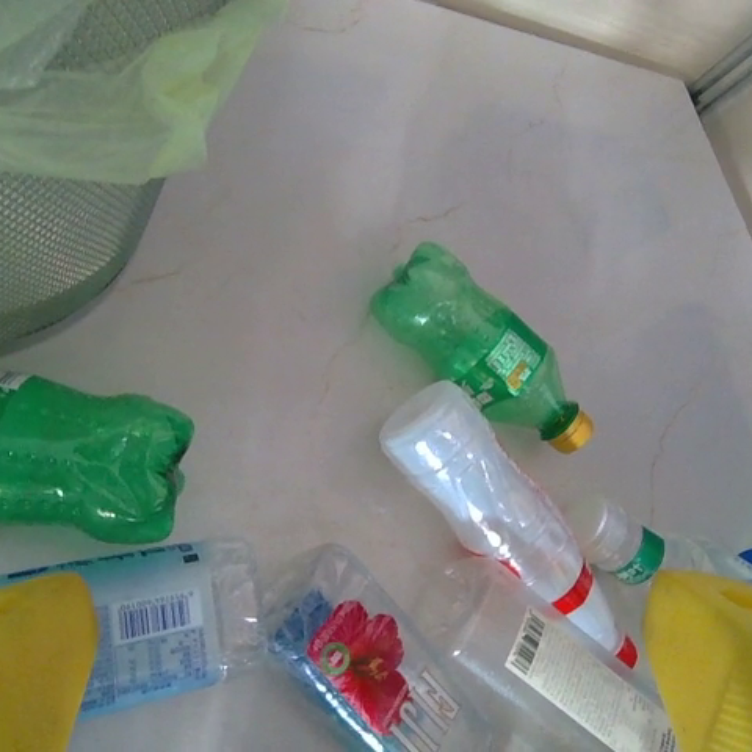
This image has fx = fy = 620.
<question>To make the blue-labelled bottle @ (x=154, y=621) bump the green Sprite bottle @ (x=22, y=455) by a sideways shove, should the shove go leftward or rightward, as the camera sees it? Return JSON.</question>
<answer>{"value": "leftward"}</answer>
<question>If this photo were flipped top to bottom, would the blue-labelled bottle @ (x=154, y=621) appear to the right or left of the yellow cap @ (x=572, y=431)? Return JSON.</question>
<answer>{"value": "left"}</answer>
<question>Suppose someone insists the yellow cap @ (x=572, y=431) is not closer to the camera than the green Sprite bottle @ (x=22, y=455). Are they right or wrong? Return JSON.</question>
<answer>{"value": "right"}</answer>
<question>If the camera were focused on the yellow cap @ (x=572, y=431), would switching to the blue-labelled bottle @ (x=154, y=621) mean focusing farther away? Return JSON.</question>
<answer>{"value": "no"}</answer>
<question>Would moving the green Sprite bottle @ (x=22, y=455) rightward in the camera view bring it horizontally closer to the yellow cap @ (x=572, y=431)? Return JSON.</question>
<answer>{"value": "yes"}</answer>
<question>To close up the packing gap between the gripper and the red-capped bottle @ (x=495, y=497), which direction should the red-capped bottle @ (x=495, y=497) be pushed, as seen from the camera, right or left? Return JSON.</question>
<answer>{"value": "left"}</answer>
